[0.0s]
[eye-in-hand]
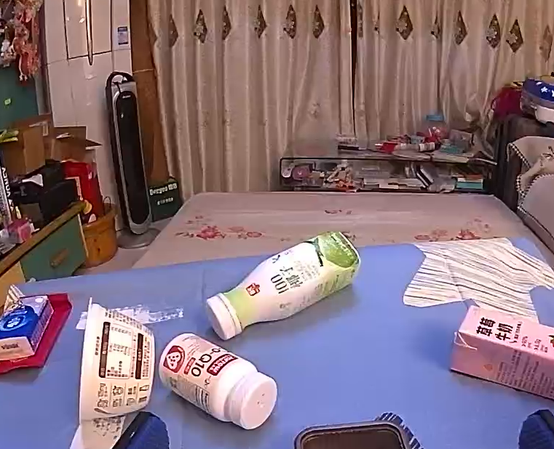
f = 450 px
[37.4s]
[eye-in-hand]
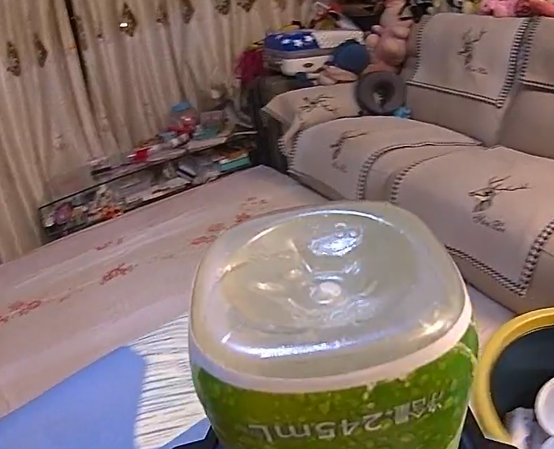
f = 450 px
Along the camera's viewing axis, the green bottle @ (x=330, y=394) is 6 cm out.
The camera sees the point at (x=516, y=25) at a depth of 152 cm.
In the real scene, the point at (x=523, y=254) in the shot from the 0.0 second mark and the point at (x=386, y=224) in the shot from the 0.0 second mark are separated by 155 cm, point to point.
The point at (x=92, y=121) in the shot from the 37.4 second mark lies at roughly 253 cm from the camera.
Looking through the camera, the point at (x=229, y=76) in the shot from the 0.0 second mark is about 272 cm away.
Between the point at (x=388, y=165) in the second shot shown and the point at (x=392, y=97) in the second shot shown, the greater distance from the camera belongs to the point at (x=392, y=97) in the second shot shown.
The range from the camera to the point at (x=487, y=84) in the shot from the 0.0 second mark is 255 cm.
